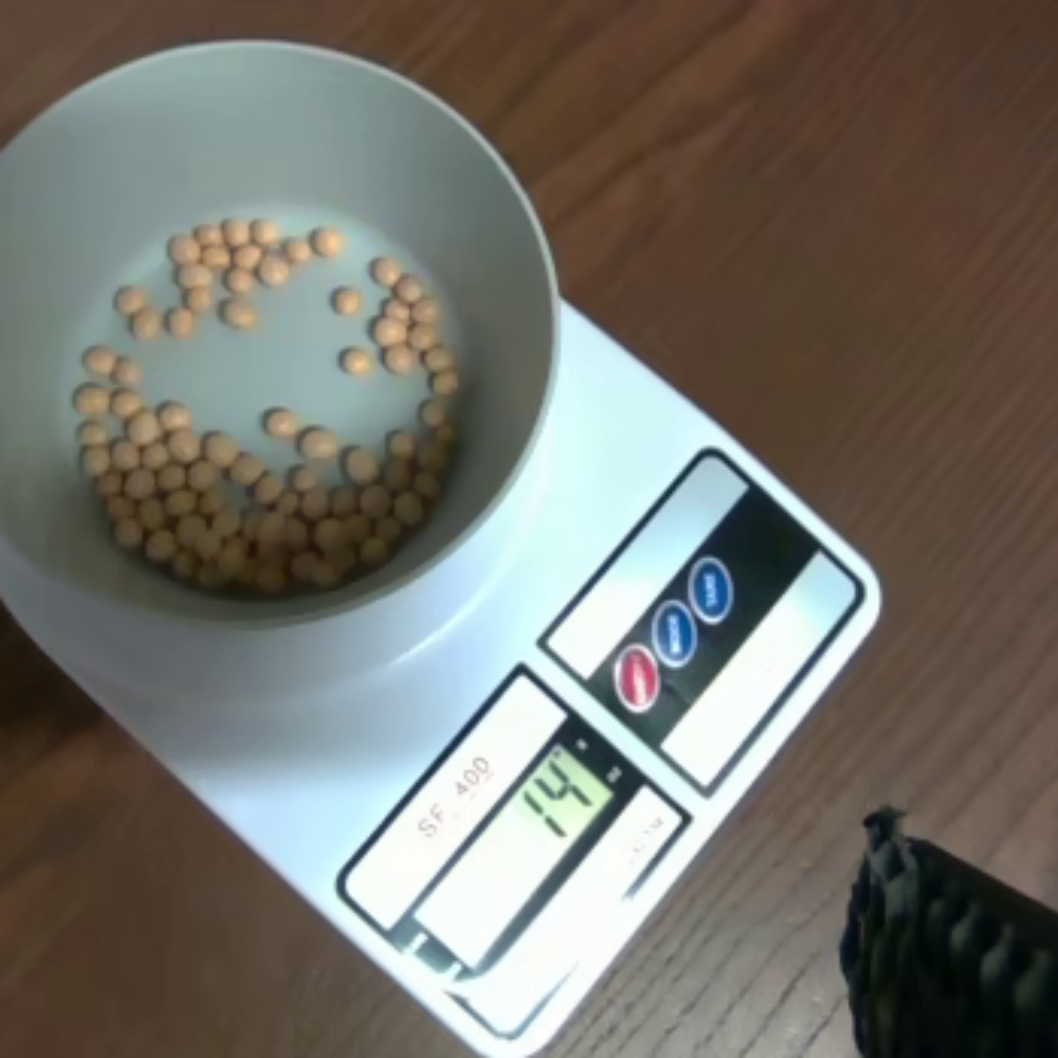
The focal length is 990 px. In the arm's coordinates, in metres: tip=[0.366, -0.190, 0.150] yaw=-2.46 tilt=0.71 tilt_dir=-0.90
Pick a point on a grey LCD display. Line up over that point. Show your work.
Grey LCD display: at (553, 795)
Where the gripper would land: (379, 840)
Error right in the picture ≈ 0.041 m
Error up in the picture ≈ 0.011 m
Picture right, in the arm's axes = (cos(yaw), sin(yaw)) = (cos(-2.46), sin(-2.46)) = (-0.777, -0.630)
Picture up, in the arm's axes = (-sin(yaw), cos(yaw)) = (0.630, -0.777)
Move = error right × picture right + error up × picture up = 0.041 × (-0.777, -0.630) + 0.011 × (0.630, -0.777) = (-0.025, -0.034) m
Target = tip + move = (0.366, -0.190) + (-0.025, -0.034) = (0.341, -0.224) m
Distance to move = √((-0.025)² + (-0.034)²) = 0.042 m
Lined up before the move (within 0.02 m)? 0.042 ≥ 0.02, so no
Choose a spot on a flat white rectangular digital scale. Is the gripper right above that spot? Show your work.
Flat white rectangular digital scale: at (295, 756)
Where the gripper would land: (379, 840)
Error right in the picture ≈ -0.020 m
Error up in the picture ≈ 0.019 m
Picture right, in the arm's axes = (cos(yaw), sin(yaw)) = (cos(-2.46), sin(-2.46)) = (-0.777, -0.630)
Picture up, in the arm's axes = (-sin(yaw), cos(yaw)) = (0.630, -0.777)
Move = error right × picture right + error up × picture up = -0.020 × (-0.777, -0.630) + 0.019 × (0.630, -0.777) = (0.028, -0.002) m
Target = tip + move = (0.366, -0.190) + (0.028, -0.002) = (0.394, -0.192) m
Distance to move = √(0.028² + (-0.002)²) = 0.028 m
Lined up (within 0.02 m)? 0.028 ≥ 0.02, so no
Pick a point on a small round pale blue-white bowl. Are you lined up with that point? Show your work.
Small round pale blue-white bowl: at (22, 210)
Where the gripper would land: (379, 840)
Error right in the picture ≈ -0.074 m
Error up in the picture ≈ 0.125 m
Picture right, in the arm's axes = (cos(yaw), sin(yaw)) = (cos(-2.46), sin(-2.46)) = (-0.777, -0.630)
Picture up, in the arm's axes = (-sin(yaw), cos(yaw)) = (0.630, -0.777)
Move = error right × picture right + error up × picture up = -0.074 × (-0.777, -0.630) + 0.125 × (0.630, -0.777) = (0.136, -0.051) m
Target = tip + move = (0.366, -0.190) + (0.136, -0.051) = (0.502, -0.241) m
Distance to move = √(0.136² + (-0.051)²) = 0.145 m
Lined up (within 0.02 m)? 0.145 ≥ 0.02, so no
